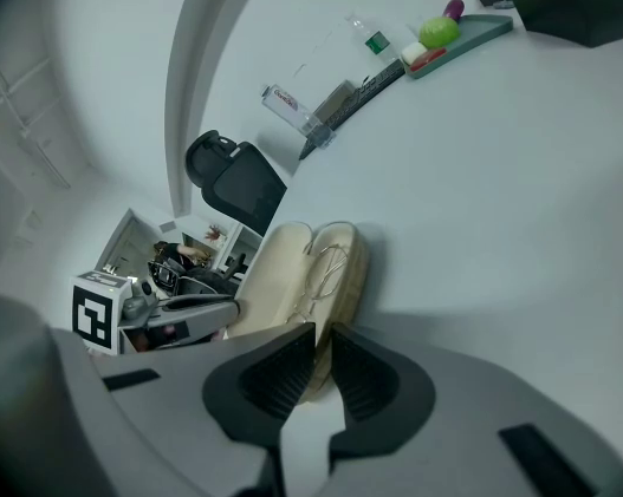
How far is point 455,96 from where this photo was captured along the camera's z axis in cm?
12.8

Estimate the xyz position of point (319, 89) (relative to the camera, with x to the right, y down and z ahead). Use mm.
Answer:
(23, -658, 575)

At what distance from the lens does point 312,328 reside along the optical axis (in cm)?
10.4

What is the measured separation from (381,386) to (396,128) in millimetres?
285

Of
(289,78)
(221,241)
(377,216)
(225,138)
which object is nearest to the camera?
(377,216)

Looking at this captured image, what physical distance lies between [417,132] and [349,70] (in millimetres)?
619

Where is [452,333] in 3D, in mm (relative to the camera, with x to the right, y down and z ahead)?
(71, 46, 72)

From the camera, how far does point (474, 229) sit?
0.270 feet

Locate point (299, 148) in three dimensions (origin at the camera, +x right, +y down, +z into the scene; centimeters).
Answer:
(-7.1, -54.8, 88.8)

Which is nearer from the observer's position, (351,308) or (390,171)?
(351,308)

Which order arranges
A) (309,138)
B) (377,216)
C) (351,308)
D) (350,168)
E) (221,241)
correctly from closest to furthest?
(351,308) < (377,216) < (350,168) < (309,138) < (221,241)

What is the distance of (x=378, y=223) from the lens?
6.15 inches

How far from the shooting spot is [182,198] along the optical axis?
182.2 cm

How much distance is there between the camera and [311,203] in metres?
0.320

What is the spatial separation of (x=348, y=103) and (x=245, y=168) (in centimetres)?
54.5

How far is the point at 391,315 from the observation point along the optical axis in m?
0.107

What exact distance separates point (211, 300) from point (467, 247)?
27.3cm

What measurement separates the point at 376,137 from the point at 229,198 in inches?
24.23

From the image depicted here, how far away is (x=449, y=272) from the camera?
0.286 ft

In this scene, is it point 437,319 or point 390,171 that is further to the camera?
point 390,171

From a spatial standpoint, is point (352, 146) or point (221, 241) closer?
point (352, 146)

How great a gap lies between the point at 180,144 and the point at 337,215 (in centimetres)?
148.2

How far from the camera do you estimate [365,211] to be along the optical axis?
0.589 ft
